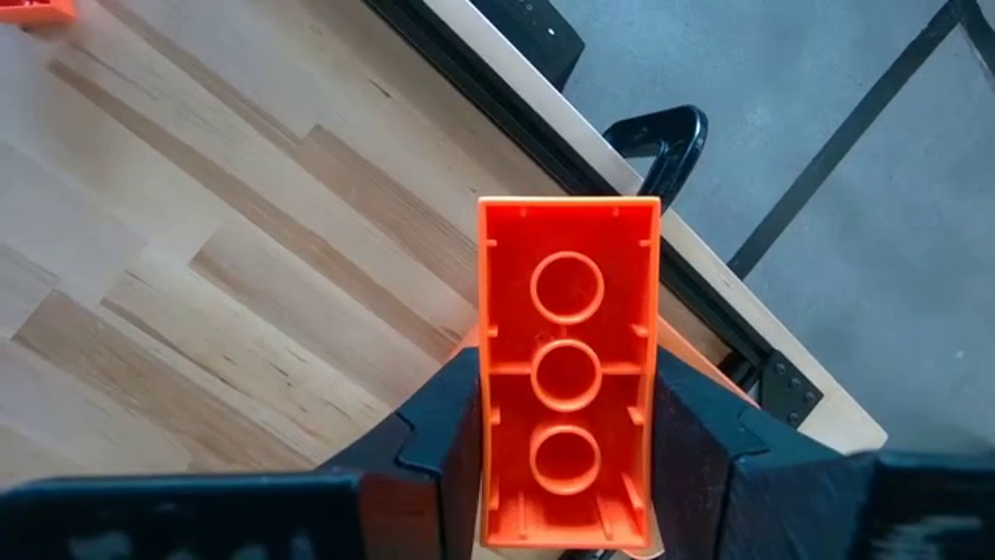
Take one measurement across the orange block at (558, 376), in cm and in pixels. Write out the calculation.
True size ≈ 3.1 cm
Edge pixels: (481, 376), (655, 376)
Size in the image = 655 - 481 = 174 px
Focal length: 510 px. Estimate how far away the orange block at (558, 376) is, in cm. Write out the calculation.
Distance = focal length * true size / size in the image = 510 * 3.1 / 174 = 9.1 cm
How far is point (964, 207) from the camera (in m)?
1.556
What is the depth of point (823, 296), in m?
1.480
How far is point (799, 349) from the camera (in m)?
0.399
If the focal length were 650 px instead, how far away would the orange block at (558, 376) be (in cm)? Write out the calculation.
Distance = focal length * true size / size in the image = 650 * 3.1 / 174 = 11.6 cm
